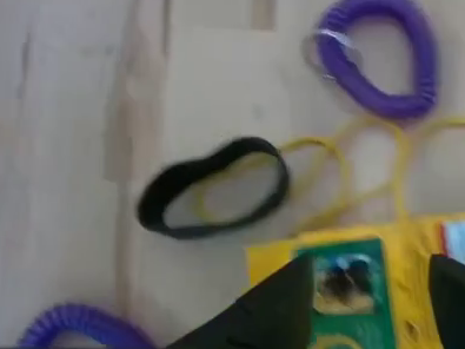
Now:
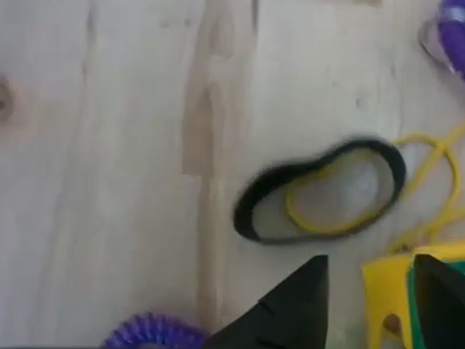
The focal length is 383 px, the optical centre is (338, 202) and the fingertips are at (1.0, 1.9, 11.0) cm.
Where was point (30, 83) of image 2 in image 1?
out of view
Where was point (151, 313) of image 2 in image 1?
[69, 303]
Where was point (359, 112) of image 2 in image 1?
[255, 120]
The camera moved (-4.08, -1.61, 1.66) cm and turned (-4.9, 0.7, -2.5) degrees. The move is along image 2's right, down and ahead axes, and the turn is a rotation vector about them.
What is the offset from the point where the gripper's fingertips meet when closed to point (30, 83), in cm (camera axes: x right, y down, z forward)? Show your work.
In image 1: out of view, so can't triangulate
Depth ≈ 12.8 cm
Right of the camera ≈ -10.5 cm
Down from the camera ≈ -4.0 cm
Offset = (right, down, depth) - fingertips = (-10.5, -4.0, 12.8) - (1.0, 1.9, 11.0) = (-11.5, -5.9, 1.8) cm
Between the fingers? no
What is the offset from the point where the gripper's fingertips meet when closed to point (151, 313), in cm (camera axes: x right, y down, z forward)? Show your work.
In image 1: (69, 303)
Lens distortion: small
Corrected for the turn = (69, 303) rotated by (4.9, -0.7, 2.5) degrees = (63, 258)
Parallax in x = 63 - 151 = -88 px
Pixels from centre = 63 - 338 = -275 px
Depth = (focal length × move right - pixels from centre × move ahead) / parallax = (383 × (-4.08) - (-275) × 1.66) / (-88) = (-1562.64 - (-456.5)) / (-88) = -1106.14 / (-88) = 12.6 cm
Right of the camera = (x - centre x) × depth / focal length = (151 - 338) × 12.6 / 383 = -6.2 cm
Down from the camera = (y - centre y) × depth / focal length = (313 - 202) × 12.6 / 383 = 3.7 cm
Offset = (right, down, depth) - fingertips = (-6.2, 3.7, 12.6) - (1.0, 1.9, 11.0) = (-7.2, 1.8, 1.6) cm
Between the fingers? no
